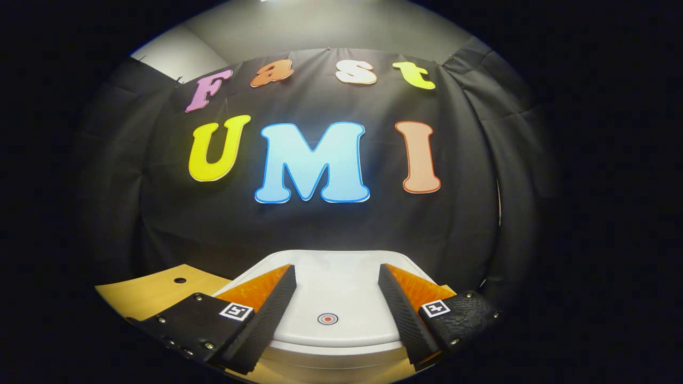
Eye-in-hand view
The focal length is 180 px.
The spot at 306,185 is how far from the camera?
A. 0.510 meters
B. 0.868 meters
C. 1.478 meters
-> A.
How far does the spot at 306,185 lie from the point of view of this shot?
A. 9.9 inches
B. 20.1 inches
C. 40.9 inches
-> B.
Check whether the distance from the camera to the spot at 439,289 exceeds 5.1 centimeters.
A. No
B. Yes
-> B.
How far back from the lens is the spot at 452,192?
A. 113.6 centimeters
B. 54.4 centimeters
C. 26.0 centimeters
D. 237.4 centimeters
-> B.
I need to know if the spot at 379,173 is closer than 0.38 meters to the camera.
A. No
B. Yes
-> A.
